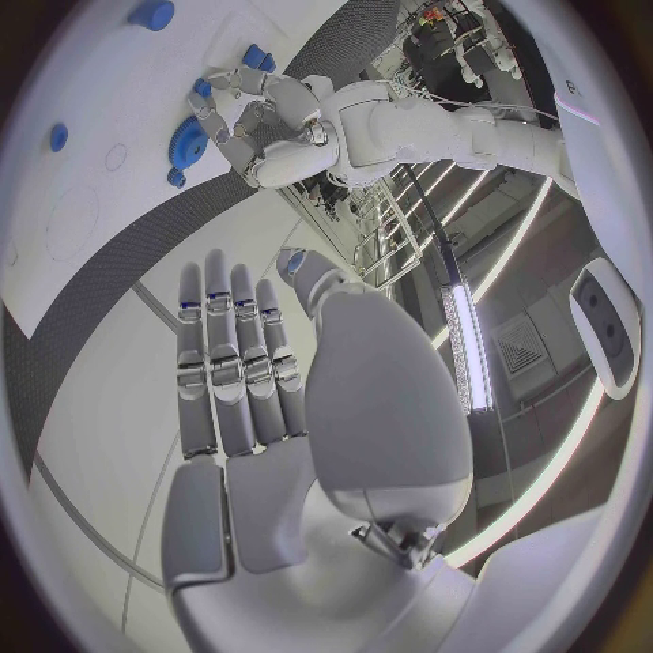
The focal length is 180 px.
The surface at 418,291 or the surface at 238,196: which one is farther away from the camera? Use a full sentence. Answer: Between the surface at 238,196 and the surface at 418,291, the one that lies farther from the camera is the surface at 418,291.
The surface at 427,263 or the surface at 460,295: which one is farther away from the camera? Use a full sentence. Answer: Between the surface at 460,295 and the surface at 427,263, the one that lies farther from the camera is the surface at 427,263.
The surface at 431,312 or the surface at 218,202: which one is farther away from the camera? Use a full sentence. Answer: Between the surface at 218,202 and the surface at 431,312, the one that lies farther from the camera is the surface at 431,312.
Find the real distance, not the image one, between the surface at 427,263 and the surface at 431,312. Use a full sentence. Answer: The 3D distance between the surface at 427,263 and the surface at 431,312 comes to 0.61m.
camera to the surface at 437,268 distance pls
Use a full sentence. Answer: Seen from the camera, the surface at 437,268 lies at a depth of 1.98m.
